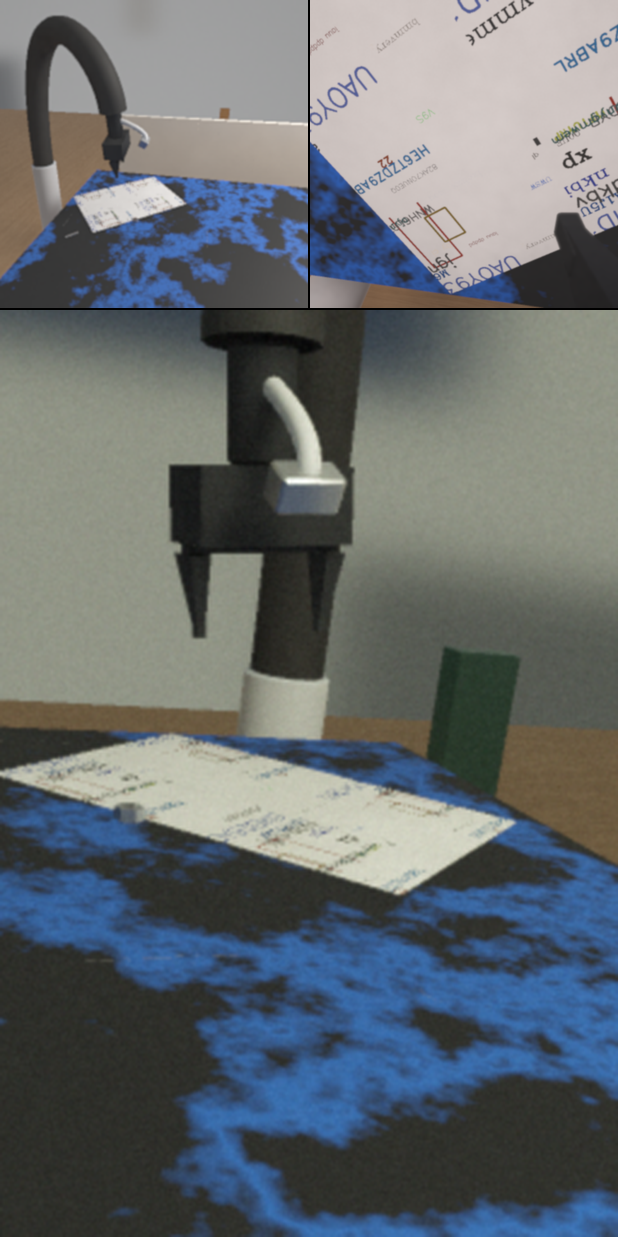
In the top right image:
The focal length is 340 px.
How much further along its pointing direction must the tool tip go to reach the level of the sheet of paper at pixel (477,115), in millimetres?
108 millimetres.
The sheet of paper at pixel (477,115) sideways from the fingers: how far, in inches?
Right: 0.9 inches.
